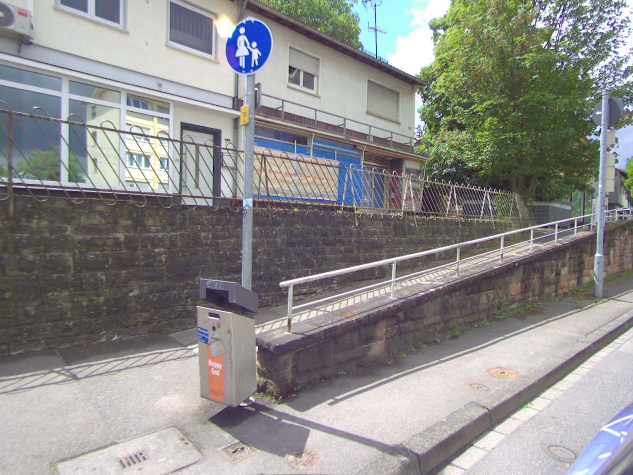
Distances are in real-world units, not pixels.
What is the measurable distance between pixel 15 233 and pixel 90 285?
0.90 metres

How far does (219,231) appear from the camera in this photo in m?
5.62

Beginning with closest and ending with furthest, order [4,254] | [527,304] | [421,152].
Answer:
1. [4,254]
2. [527,304]
3. [421,152]

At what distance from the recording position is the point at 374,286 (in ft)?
23.2

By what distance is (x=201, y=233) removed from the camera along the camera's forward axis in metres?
5.27

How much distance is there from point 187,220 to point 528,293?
5.85 metres

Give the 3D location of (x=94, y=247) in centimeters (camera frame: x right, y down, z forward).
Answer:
(-260, 12, 448)

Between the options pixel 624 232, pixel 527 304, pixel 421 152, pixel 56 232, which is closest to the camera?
pixel 56 232

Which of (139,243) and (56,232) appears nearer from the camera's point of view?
(56,232)

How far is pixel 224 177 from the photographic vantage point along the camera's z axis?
38.9 feet

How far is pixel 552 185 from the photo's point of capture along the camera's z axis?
18957 mm

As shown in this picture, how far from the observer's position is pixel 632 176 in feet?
123

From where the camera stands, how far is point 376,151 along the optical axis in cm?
1704

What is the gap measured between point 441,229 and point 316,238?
4187mm

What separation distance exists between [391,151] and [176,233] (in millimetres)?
13235

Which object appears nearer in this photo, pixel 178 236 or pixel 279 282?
pixel 178 236

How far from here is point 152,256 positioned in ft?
16.0

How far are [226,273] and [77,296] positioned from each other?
1.91 metres

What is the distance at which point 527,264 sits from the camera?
7.08 meters

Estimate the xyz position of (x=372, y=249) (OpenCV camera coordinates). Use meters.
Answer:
(1.12, 0.24, 7.92)

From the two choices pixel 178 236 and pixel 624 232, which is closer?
pixel 178 236

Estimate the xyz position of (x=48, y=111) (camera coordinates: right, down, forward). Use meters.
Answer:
(-3.01, -1.36, 4.27)

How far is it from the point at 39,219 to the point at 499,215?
38.6ft
